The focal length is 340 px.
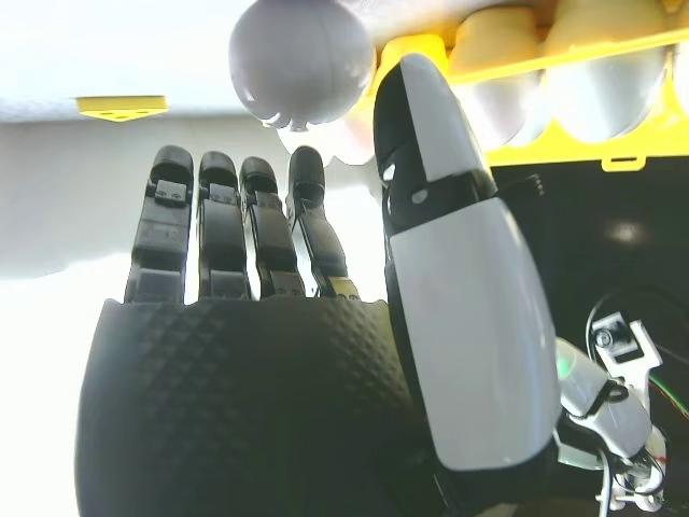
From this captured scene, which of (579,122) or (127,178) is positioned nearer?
(579,122)

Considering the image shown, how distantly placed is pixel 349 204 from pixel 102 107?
0.944 feet

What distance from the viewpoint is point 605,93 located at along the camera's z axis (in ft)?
0.426

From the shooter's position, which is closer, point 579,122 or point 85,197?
point 579,122

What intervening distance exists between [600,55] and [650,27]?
0.052 feet

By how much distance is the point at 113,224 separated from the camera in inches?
12.28

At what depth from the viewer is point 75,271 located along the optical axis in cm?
29.8

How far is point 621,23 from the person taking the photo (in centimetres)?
11.3

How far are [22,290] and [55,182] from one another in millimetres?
97

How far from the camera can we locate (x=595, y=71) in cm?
12.5

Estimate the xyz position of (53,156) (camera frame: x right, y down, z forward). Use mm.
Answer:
(-255, -97, 284)

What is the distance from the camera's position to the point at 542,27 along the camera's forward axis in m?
0.162

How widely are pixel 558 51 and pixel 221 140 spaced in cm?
32.4

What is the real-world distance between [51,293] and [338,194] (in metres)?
0.317

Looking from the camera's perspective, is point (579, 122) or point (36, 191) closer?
point (579, 122)

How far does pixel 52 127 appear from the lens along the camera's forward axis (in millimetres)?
283

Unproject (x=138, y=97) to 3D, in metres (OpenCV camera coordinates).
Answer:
(-0.148, -0.121, 0.234)

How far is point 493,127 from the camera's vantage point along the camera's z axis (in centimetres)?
17.1

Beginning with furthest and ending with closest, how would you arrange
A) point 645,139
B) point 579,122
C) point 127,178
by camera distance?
1. point 127,178
2. point 645,139
3. point 579,122

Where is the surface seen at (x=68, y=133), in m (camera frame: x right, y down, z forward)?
(-0.246, -0.119, 0.289)

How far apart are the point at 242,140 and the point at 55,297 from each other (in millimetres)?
235

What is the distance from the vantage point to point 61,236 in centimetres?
29.1

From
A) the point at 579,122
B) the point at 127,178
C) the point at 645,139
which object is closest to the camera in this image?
the point at 579,122
